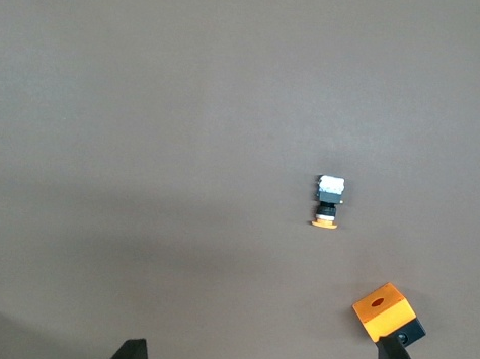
**Check whether the width of the yellow-capped switch at pixel (384, 311) is under 2 inches. True or false?**
false

**Range to the yellow-capped switch at pixel (384, 311)? Answer in inches. A rough figure will do. Reply in plain English.**
Roughly 22 inches from the viewpoint.

